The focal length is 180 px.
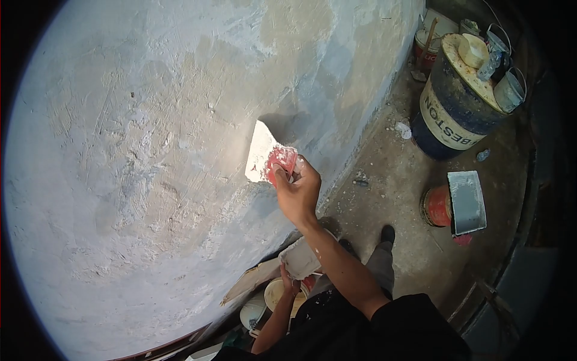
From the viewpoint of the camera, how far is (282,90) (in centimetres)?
34.9

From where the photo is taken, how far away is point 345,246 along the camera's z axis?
1.282 metres

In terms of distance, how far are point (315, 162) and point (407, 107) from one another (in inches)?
53.39

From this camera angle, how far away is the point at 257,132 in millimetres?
331

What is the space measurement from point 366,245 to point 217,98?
1.406 meters

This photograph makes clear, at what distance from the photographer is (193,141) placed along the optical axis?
0.835 ft

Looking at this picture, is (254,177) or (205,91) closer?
(205,91)

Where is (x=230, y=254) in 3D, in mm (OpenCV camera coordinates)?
(-199, 262, 595)

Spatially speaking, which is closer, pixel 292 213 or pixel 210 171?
pixel 292 213

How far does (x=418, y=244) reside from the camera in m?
1.132

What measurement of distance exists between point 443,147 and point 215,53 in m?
1.426

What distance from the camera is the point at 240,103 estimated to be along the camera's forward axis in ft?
0.947

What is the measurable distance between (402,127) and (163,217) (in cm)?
168.8

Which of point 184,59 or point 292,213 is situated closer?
point 184,59

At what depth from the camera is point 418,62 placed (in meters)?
1.267

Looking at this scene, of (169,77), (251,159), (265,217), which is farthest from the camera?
(265,217)

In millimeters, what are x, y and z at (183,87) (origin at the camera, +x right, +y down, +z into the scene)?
(-135, -121, 190)

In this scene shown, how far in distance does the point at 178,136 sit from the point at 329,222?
1350 millimetres

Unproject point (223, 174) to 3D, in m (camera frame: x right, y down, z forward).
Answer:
(-0.127, -0.013, 0.356)

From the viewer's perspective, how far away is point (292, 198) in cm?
28.2

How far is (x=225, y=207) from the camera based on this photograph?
0.426 m

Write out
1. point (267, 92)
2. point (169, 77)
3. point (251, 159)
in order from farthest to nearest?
point (251, 159)
point (267, 92)
point (169, 77)

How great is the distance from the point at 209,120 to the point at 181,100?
2.45 inches
